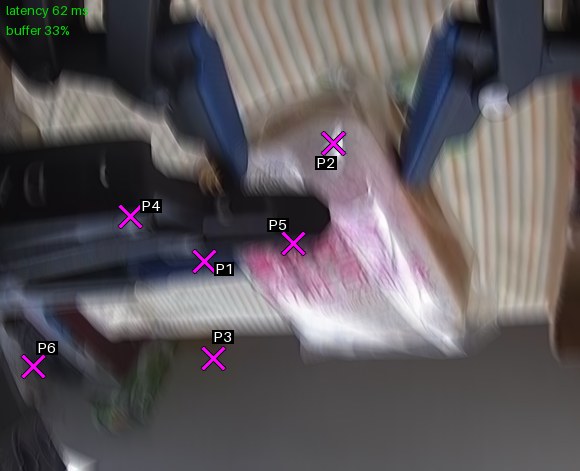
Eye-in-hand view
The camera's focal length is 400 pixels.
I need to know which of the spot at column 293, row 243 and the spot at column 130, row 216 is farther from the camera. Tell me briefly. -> The spot at column 293, row 243 is more distant.
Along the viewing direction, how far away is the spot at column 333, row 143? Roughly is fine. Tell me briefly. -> It's about 11 cm away.
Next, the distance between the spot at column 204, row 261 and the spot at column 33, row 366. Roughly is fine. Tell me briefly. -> Somewhere around 128 cm.
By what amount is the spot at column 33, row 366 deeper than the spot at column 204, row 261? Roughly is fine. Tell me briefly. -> Approximately 91 cm.
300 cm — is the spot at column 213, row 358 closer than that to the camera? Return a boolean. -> true
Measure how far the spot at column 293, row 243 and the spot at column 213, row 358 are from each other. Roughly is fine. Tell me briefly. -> 98 cm
